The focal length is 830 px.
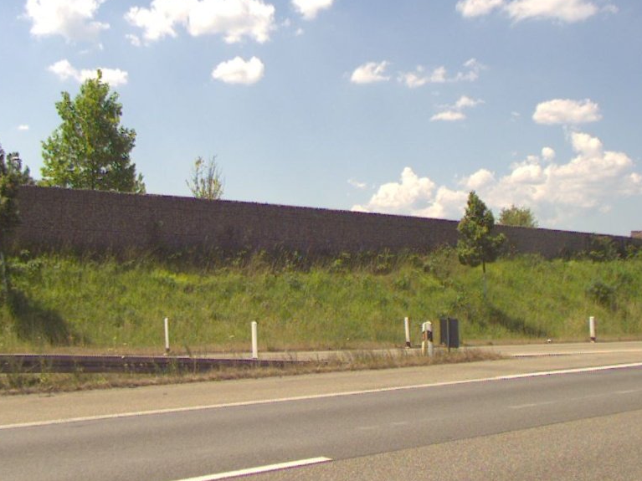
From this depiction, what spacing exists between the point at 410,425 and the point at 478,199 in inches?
1198

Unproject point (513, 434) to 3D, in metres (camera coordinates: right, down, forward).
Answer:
(2.12, 2.08, 9.32)

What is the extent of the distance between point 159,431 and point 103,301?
20.0 meters

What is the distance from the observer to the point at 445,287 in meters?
39.8

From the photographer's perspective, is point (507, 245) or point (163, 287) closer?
point (163, 287)

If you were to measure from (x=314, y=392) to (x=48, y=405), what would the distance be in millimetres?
4258

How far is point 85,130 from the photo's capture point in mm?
39477

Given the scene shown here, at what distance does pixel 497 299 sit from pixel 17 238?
74.9ft

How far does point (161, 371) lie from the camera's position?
1515cm

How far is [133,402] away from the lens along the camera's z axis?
11690mm

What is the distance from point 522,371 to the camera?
58.5ft

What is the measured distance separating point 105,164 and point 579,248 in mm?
28720

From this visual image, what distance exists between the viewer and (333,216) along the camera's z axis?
3917cm

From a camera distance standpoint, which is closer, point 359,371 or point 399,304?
point 359,371

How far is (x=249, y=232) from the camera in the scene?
36.0 metres

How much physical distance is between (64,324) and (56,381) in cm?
1347

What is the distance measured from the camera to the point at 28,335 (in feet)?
80.8

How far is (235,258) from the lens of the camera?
3425 cm

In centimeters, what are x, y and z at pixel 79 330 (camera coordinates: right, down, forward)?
(-780, 277, 2616)

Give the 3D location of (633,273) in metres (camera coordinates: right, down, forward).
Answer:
(18.06, 1.96, 50.26)

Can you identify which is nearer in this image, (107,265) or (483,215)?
(107,265)

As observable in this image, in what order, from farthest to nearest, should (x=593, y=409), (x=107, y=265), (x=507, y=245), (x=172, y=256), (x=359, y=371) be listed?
(x=507, y=245)
(x=172, y=256)
(x=107, y=265)
(x=359, y=371)
(x=593, y=409)

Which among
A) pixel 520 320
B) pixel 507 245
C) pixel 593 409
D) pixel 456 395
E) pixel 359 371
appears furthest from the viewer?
pixel 507 245
